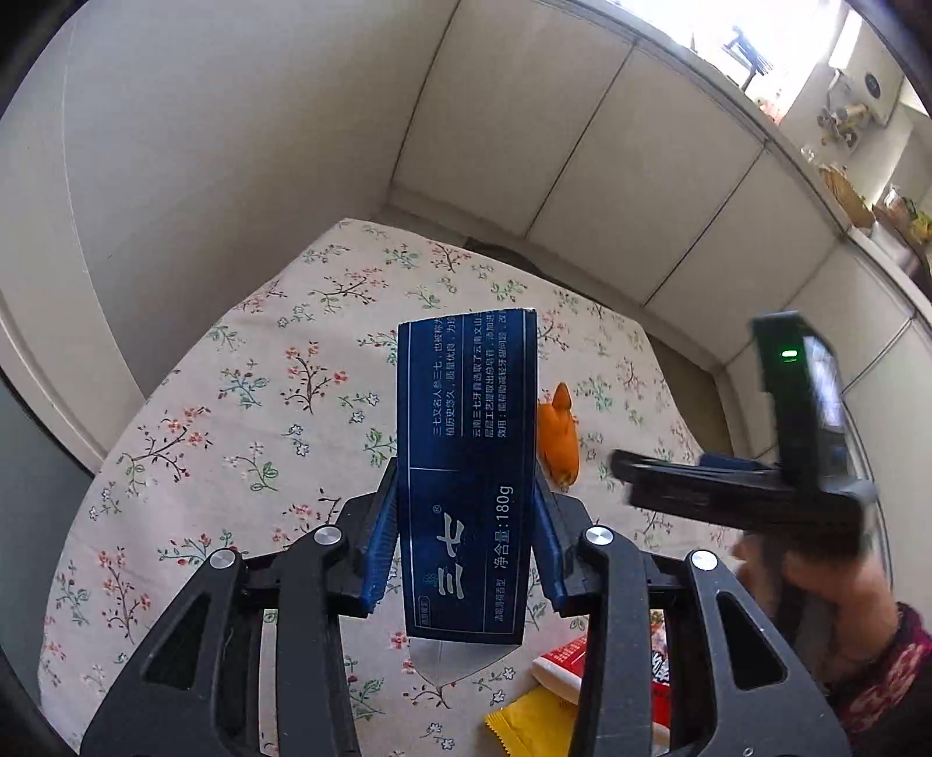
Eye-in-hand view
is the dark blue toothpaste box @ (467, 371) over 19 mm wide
yes

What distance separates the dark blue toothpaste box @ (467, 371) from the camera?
about 100 mm

